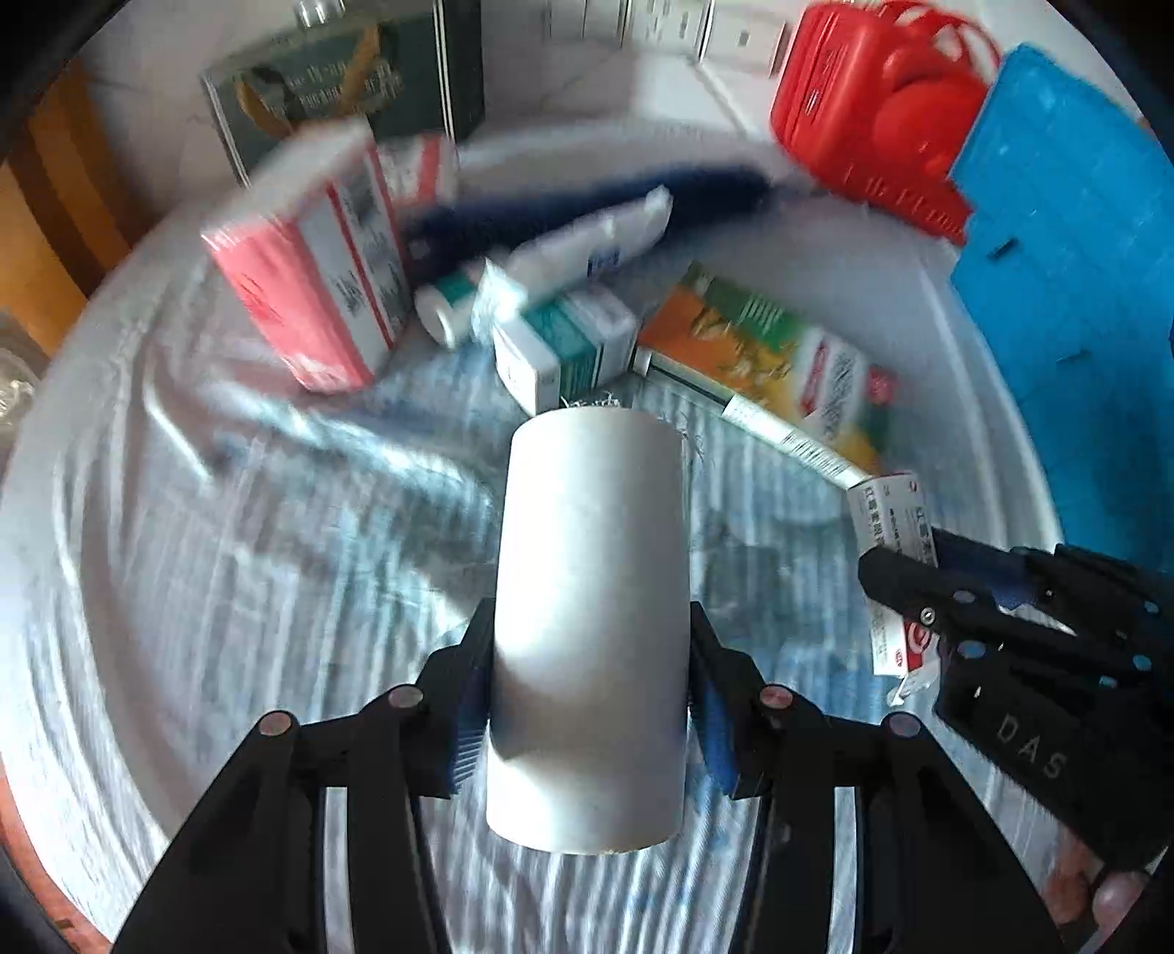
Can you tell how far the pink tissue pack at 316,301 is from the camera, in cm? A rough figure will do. about 15 cm
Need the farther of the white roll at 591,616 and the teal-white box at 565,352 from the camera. the teal-white box
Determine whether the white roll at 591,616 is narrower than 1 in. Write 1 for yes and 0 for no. 0
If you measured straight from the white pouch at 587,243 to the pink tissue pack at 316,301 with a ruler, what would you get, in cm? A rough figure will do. about 12 cm
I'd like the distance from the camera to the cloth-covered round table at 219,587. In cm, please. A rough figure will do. about 17 cm
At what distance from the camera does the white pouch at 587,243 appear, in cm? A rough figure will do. about 19 cm
